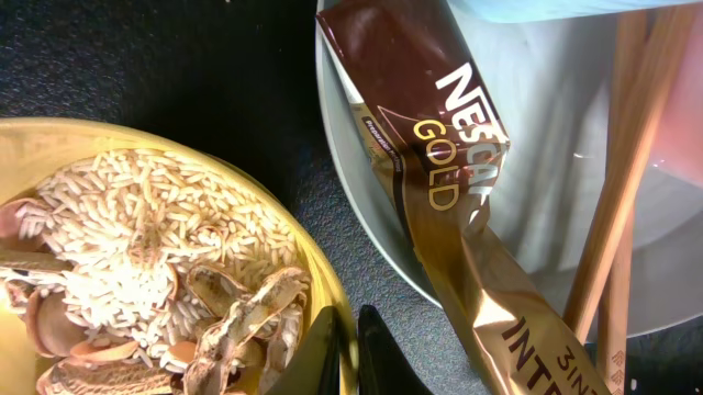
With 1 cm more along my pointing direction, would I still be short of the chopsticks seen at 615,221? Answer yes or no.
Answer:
yes
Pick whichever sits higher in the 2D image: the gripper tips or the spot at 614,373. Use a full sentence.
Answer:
The gripper tips are higher in the 2D image.
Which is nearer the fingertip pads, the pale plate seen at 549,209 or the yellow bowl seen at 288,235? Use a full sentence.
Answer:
Between the pale plate seen at 549,209 and the yellow bowl seen at 288,235, the closer to the fingers is the yellow bowl.
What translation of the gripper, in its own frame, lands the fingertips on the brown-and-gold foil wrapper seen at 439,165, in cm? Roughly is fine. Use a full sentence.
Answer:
The TCP reaches the brown-and-gold foil wrapper seen at 439,165 after a tool-frame translation of 3 cm right, 4 cm up and 2 cm forward.
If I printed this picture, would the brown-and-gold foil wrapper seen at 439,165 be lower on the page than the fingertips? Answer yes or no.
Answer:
No.
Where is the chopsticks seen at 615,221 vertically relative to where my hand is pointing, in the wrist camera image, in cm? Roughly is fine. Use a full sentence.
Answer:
In the tool frame, the up-or-down offset from the tool line to the chopsticks seen at 615,221 is 2 cm up.
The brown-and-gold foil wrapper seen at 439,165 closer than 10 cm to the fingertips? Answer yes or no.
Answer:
yes
